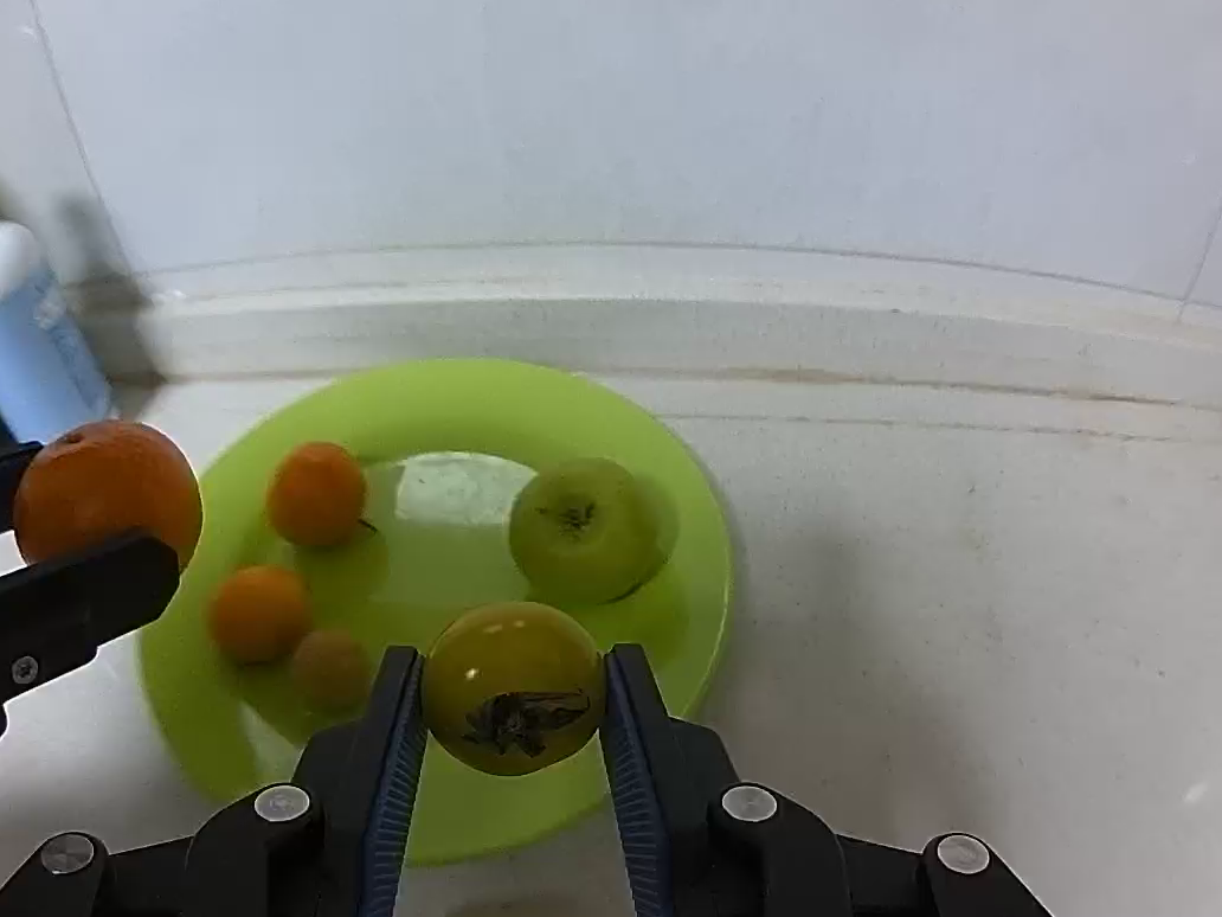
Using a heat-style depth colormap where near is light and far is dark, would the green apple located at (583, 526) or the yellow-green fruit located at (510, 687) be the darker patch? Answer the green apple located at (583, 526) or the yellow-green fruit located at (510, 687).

the green apple

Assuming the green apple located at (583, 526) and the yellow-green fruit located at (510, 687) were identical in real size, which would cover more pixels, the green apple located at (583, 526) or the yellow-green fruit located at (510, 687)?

the yellow-green fruit

